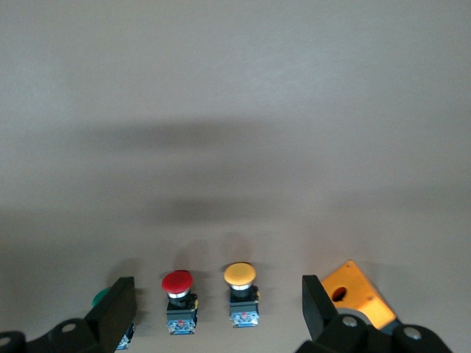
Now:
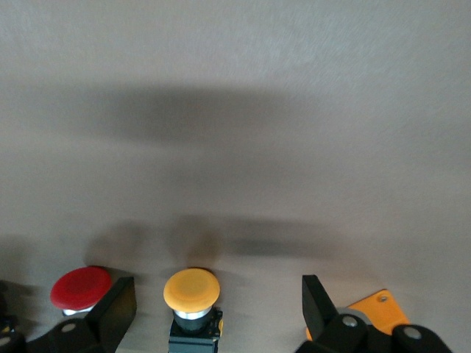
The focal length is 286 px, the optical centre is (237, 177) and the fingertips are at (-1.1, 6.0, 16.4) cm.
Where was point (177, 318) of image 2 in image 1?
[233, 291]
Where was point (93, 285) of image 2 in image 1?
[183, 280]
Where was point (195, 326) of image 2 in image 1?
[244, 294]
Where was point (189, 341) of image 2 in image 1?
[242, 304]
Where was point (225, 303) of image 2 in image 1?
[259, 282]
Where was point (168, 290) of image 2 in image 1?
[226, 275]
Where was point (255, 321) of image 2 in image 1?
[278, 291]
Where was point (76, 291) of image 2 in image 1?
[175, 284]
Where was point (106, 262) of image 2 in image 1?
[186, 266]
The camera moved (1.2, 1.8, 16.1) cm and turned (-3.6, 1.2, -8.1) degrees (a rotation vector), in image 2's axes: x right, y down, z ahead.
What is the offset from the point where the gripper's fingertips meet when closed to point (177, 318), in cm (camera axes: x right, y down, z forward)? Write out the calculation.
In image 1: (233, 291)
Lens distortion: small
With the camera's turn undone = (233, 291) rotated by (3.6, -1.2, 8.1) degrees = (213, 269)
Shift in y = 269 − 318 = -49 px
Pixels from centre = 269 − 177 = 92 px
Depth = (focal length × move down − pixels from centre × move ahead) ÷ shift = (286 × 1.8 − 92 × 16.1) ÷ (-49) = (514.8 − 1481.2) ÷ (-49) = -966.4 ÷ (-49) = 19.7 cm
Right of the camera = (x − centre x) × depth ÷ focal length = (177 − 237) × 19.7 ÷ 286 = -4.1 cm
Down from the camera = (y − centre y) × depth ÷ focal length = (318 − 177) × 19.7 ÷ 286 = 9.7 cm
From the fingertips = (right, down, depth) − fingertips = (-4.1, 9.7, 19.7) − (-1.1, 6.0, 16.4) = (-3.0, 3.7, 3.3) cm
Between the fingers? no
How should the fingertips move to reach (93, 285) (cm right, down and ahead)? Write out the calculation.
In image 1: (183, 280)
Lens distortion: small
With the camera's turn undone = (183, 280) rotated by (3.6, -1.2, 8.1) degrees = (165, 252)
Shift in x = 165 − 93 = 72 px
Pixels from centre = 165 − 237 = -72 px
Depth = (focal length × move right − pixels from centre × move ahead) ÷ shift = (286 × 1.2 − (-72) × 16.1) ÷ 72 = (343.2 − (-1159.2)) ÷ 72 = 1502.4 ÷ 72 = 20.9 cm
Right of the camera ≈ -10.7 cm
Down from the camera ≈ 8.0 cm
From the fingertips = (right, down, depth) − fingertips = (-10.7, 8.0, 20.9) − (-1.1, 6.0, 16.4) = (-9.6, 2.0, 4.5) cm
Between the fingers? no
